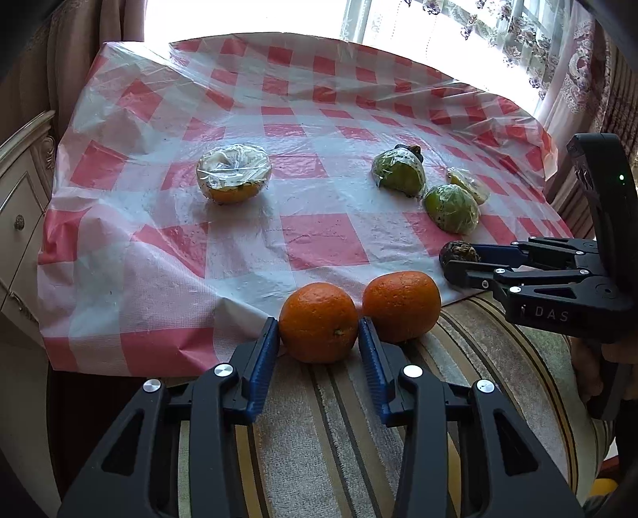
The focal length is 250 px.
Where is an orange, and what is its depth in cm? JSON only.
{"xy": [318, 322], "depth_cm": 10.9}
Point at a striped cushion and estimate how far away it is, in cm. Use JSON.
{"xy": [319, 430], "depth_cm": 9.3}
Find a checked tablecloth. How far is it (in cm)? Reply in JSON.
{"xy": [319, 235], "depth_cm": 18.6}
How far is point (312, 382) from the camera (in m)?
0.11
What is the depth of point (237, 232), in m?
0.18
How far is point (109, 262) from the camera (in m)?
0.11
